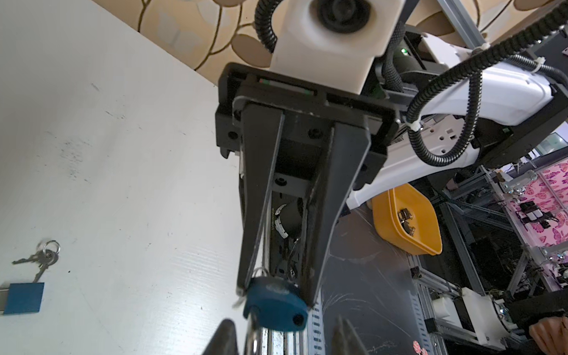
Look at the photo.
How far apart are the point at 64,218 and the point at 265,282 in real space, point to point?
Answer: Approximately 308 mm
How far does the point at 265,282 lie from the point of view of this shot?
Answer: Approximately 114 mm
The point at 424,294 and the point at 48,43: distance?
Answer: Approximately 944 mm
